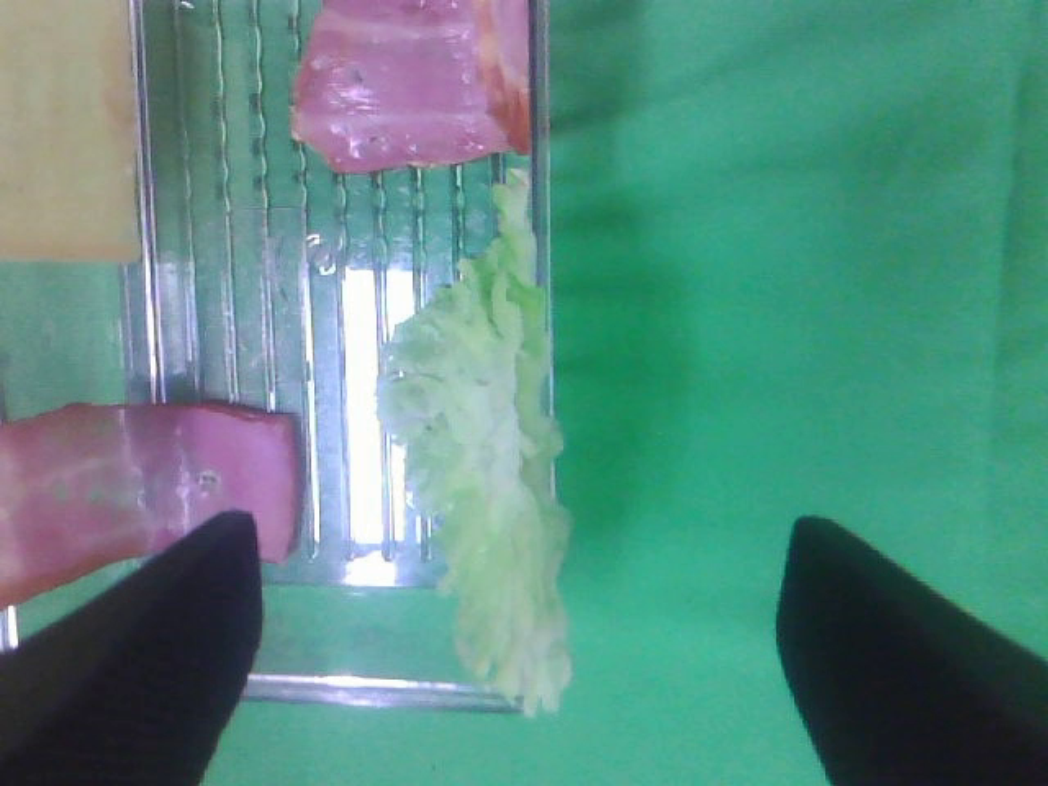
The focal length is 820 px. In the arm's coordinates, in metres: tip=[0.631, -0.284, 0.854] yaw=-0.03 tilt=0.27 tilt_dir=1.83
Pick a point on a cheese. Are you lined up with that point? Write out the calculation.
Cheese: pixel (67, 77)
Where the gripper would land: (544, 439)
Gap right in the picture ≈ -0.120 m
Gap up in the picture ≈ 0.090 m
Picture right, in the arm's axes = (cos(yaw), sin(yaw)) = (cos(-0.03), sin(-0.03)) = (1.000, -0.030)
Picture up, in the arm's axes = (-sin(yaw), cos(yaw)) = (0.030, 1.000)
Move = gap right · picture right + gap up · picture up = -0.120 · (1.000, -0.030) + 0.090 · (0.030, 1.000) = (-0.117, 0.094) m
Goal = tip + move = (0.631, -0.284) + (-0.117, 0.094) = (0.514, -0.190) m
Length of the move = √((-0.117)² + 0.094²) = 0.150 m
Lined up (within 0.02 m)? 0.150 ≥ 0.02, so no
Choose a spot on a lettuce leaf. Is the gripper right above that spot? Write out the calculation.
Lettuce leaf: pixel (464, 375)
Where the gripper would land: (544, 439)
Gap right in the picture ≈ -0.023 m
Gap up in the picture ≈ 0.016 m
Picture right, in the arm's axes = (cos(yaw), sin(yaw)) = (cos(-0.03), sin(-0.03)) = (1.000, -0.030)
Picture up, in the arm's axes = (-sin(yaw), cos(yaw)) = (0.030, 1.000)
Move = gap right · picture right + gap up · picture up = -0.023 · (1.000, -0.030) + 0.016 · (0.030, 1.000) = (-0.023, 0.017) m
Goal = tip + move = (0.631, -0.284) + (-0.023, 0.017) = (0.608, -0.267) m
Length of the move = √((-0.023)² + 0.017²) = 0.029 m
Lined up (within 0.02 m)? 0.029 ≥ 0.02, so no
